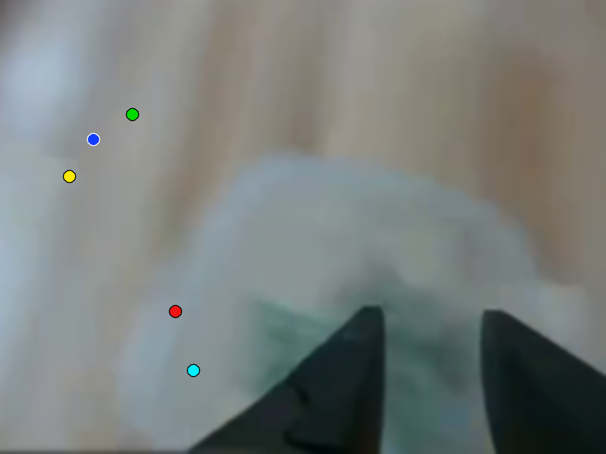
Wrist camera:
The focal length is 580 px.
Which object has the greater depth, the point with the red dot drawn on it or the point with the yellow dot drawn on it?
point with the yellow dot drawn on it
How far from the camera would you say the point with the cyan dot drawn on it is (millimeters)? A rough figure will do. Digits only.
201
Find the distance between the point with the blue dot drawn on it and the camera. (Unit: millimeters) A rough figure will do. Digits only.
266
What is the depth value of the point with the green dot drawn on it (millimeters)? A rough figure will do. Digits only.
268
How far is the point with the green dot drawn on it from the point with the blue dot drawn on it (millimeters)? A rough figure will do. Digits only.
20
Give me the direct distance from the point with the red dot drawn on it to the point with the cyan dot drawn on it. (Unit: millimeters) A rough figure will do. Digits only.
24
